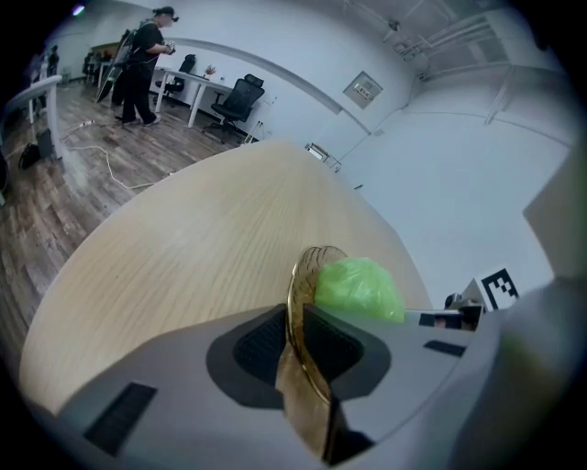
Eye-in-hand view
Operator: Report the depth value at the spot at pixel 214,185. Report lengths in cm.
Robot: 14.8 centimetres
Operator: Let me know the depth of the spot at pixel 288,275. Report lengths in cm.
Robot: 13.7 centimetres
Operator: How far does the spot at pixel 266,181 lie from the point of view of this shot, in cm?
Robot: 22.3 centimetres
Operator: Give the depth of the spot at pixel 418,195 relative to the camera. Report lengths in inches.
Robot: 33.9 inches
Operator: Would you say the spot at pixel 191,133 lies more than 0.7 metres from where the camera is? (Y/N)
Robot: Y
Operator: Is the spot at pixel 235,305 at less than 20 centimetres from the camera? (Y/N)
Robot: Y
